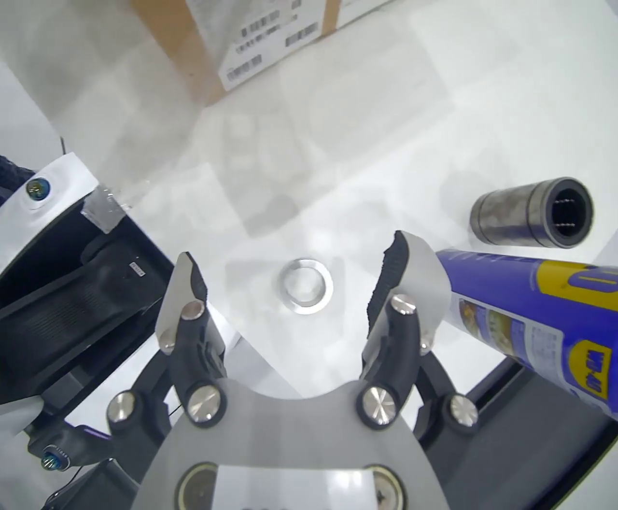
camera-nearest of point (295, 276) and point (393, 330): point (393, 330)
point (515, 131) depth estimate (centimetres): 21.1
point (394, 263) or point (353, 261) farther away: point (353, 261)
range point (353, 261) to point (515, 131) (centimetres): 21.4
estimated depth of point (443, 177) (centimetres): 21.3
